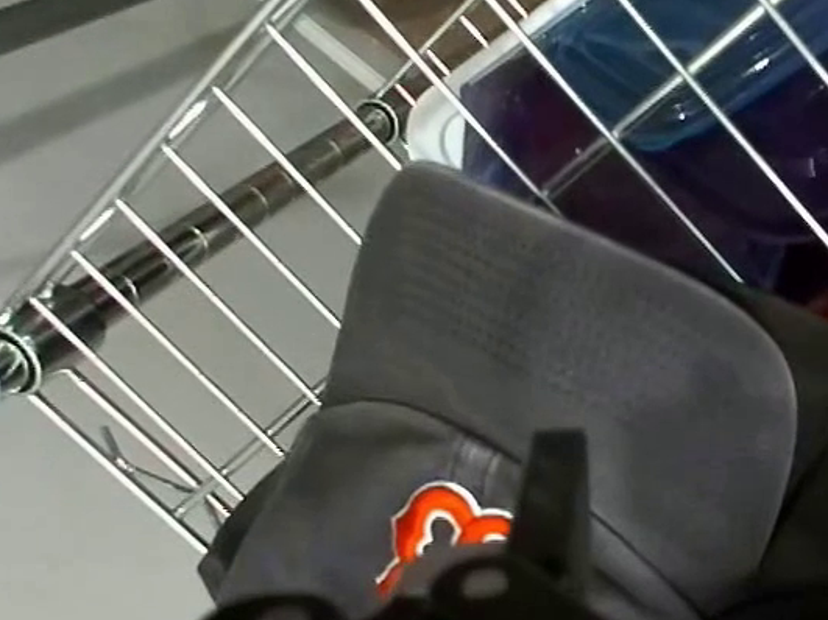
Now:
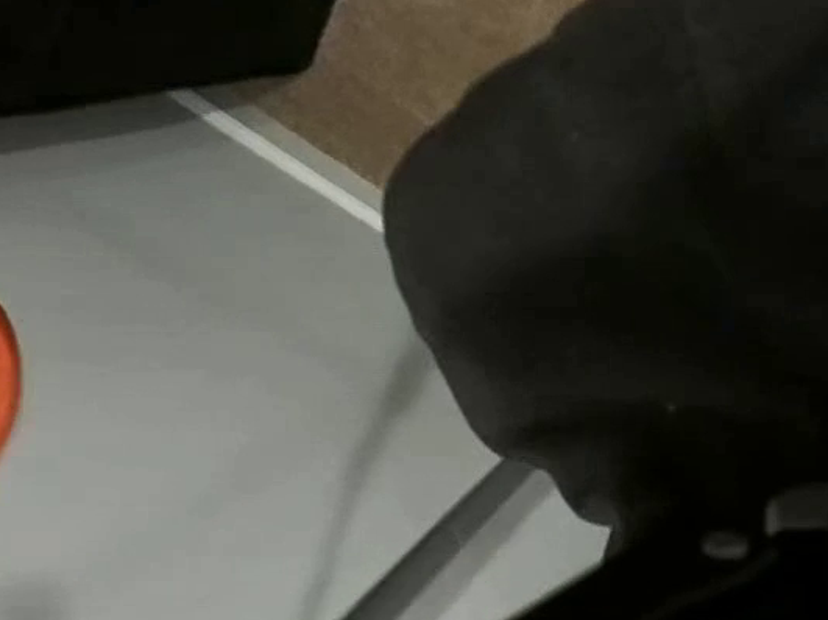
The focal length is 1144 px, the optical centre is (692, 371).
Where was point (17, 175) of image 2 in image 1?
out of view
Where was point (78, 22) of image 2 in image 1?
out of view
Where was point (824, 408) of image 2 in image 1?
moved
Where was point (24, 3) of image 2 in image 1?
out of view
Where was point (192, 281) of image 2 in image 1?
out of view
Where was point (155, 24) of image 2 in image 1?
out of view
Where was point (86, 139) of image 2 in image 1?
out of view
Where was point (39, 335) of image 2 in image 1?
out of view
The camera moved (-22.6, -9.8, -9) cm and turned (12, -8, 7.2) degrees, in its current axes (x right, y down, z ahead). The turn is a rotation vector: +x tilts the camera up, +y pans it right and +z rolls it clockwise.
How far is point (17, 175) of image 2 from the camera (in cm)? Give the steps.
Match in image 1: out of view, so can't triangulate
Depth by eye: about 118.3 cm
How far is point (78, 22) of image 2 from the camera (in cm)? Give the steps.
Match in image 1: out of view, so can't triangulate
Depth by eye: about 104.7 cm
